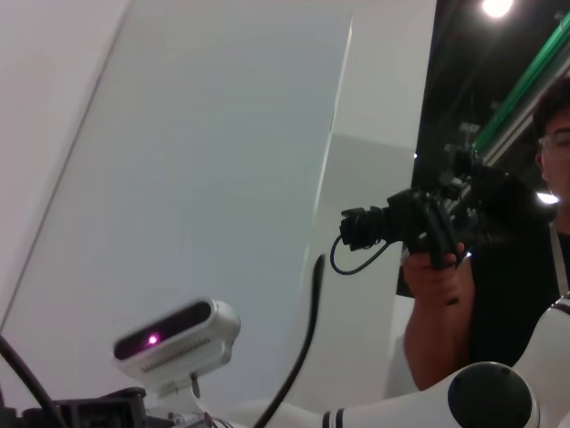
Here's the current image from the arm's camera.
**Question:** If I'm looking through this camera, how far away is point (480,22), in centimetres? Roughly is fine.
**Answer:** 409

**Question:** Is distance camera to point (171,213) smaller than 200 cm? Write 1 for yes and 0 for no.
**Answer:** 1

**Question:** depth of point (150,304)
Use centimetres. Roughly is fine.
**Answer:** 78

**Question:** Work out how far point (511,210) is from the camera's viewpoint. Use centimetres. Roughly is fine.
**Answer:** 121

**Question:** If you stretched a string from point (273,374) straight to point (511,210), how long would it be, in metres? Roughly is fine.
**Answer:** 0.71

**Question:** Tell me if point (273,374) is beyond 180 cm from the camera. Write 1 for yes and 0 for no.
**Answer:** 0

